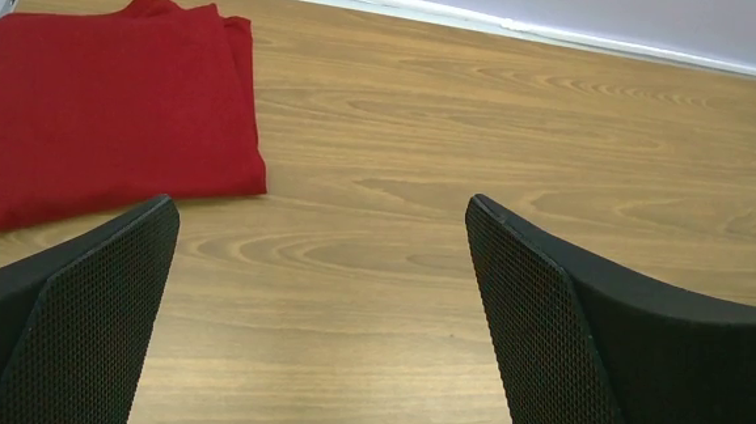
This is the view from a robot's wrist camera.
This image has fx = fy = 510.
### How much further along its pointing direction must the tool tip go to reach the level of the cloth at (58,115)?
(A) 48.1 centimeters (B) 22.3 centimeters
(B)

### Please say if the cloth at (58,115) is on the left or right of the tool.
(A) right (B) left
(B)

